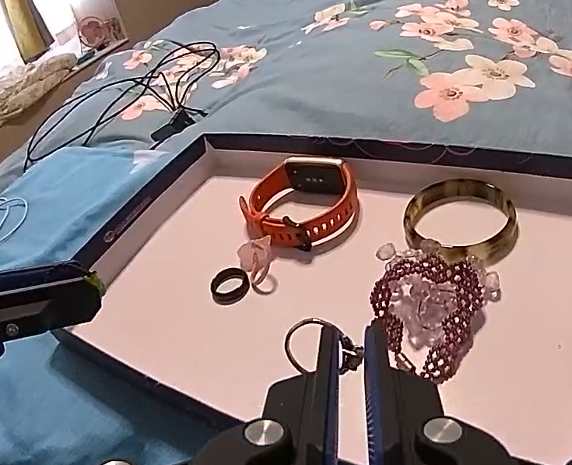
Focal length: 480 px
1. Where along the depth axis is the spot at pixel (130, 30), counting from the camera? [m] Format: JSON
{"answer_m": 2.337}
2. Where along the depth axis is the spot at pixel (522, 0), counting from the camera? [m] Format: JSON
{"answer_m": 0.726}
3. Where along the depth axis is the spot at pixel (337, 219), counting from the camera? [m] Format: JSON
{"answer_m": 0.269}
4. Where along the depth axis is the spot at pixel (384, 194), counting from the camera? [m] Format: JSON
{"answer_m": 0.290}
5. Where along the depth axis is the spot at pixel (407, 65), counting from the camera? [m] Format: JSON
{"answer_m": 0.531}
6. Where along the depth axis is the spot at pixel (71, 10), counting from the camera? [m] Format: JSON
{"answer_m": 2.368}
